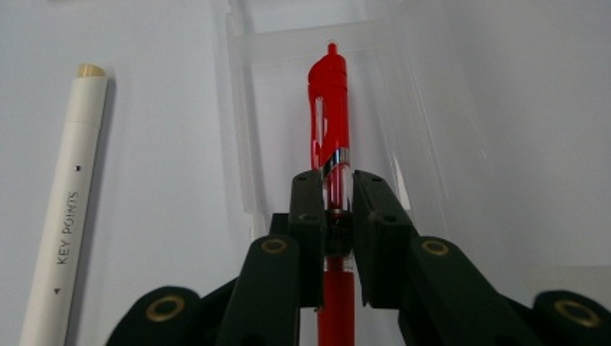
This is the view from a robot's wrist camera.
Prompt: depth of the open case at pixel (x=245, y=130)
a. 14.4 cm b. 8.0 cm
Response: a.

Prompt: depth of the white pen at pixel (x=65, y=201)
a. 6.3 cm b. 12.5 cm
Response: b.

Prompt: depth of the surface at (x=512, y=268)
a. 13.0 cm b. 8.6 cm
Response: a.

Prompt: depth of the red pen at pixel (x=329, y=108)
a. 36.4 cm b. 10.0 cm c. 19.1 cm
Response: b.

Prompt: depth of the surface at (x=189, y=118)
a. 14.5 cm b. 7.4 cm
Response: a.

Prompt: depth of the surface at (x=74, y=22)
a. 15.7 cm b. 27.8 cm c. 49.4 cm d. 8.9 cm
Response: a.

